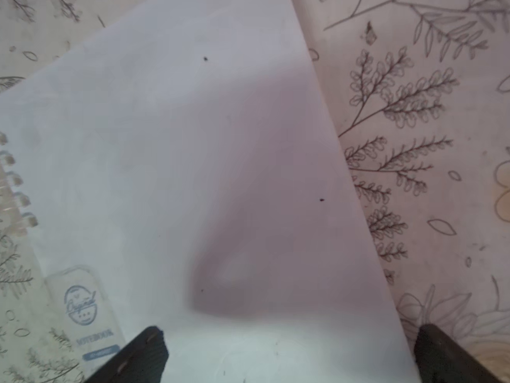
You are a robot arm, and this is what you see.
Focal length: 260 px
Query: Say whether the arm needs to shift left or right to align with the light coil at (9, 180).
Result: left
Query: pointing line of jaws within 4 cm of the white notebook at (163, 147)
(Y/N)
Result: N
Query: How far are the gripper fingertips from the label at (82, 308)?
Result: roughly 11.2 cm
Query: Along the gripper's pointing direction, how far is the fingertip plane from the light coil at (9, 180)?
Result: roughly 5.9 cm
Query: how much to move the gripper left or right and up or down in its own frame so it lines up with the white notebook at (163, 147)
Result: left 5.5 cm, up 5.5 cm
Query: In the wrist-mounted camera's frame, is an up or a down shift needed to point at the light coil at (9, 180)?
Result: up
